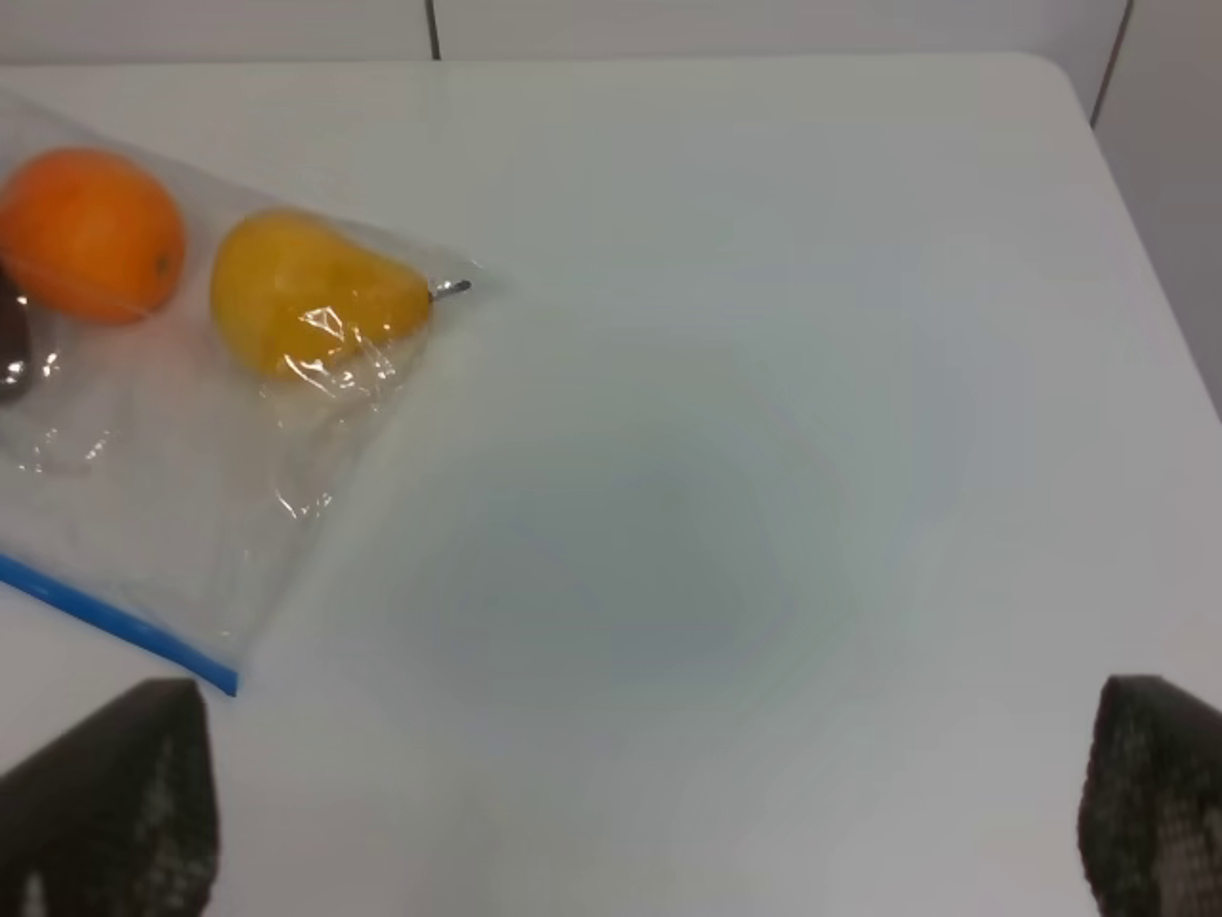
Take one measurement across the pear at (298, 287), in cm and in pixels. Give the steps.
True span ≈ 7.7 cm
Edges: (215, 320), (382, 256)
Apparent span = √((382 − 215)² + (320 − 256)²) = 179 px
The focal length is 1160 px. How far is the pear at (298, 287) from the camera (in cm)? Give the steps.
Depth = focal length × true span / apparent span = 1160 × 7.7 / 179 = 49.9 cm
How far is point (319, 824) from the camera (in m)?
0.386
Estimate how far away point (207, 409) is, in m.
0.504
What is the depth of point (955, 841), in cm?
37.6
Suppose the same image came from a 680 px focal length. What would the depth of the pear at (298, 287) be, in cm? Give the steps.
Depth = focal length × true span / apparent span = 680 × 7.7 / 179 = 29.3 cm
